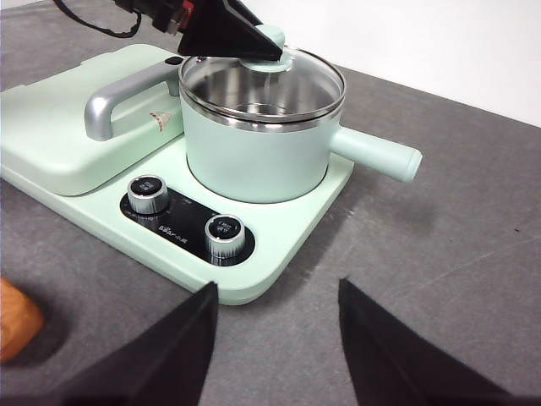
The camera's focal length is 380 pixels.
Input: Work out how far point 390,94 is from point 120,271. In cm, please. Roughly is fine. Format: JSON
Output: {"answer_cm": 55}
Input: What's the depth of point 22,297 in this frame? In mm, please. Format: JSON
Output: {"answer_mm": 286}
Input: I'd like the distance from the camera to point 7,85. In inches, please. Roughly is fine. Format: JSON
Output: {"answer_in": 23}
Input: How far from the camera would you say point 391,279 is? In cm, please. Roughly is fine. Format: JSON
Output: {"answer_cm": 39}
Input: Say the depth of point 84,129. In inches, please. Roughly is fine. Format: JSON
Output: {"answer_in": 14}
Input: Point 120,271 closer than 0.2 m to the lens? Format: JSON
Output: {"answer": false}
